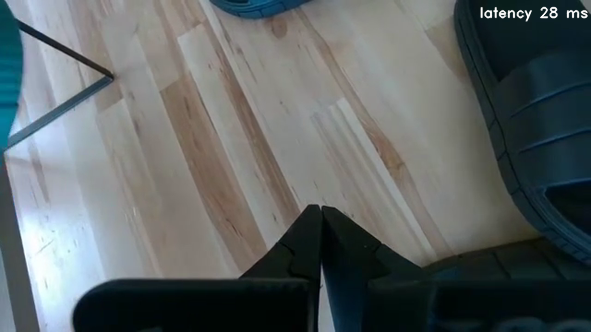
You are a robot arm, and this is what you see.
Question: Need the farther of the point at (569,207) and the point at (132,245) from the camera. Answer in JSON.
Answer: {"answer": "point at (132,245)"}

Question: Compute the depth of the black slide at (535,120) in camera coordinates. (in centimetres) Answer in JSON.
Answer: {"answer_cm": 17.5}

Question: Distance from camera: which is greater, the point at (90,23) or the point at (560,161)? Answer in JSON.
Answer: {"answer": "point at (90,23)"}

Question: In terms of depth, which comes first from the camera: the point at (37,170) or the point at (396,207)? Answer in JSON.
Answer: {"answer": "point at (396,207)"}

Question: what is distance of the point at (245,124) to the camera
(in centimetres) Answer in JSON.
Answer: {"answer_cm": 31.0}

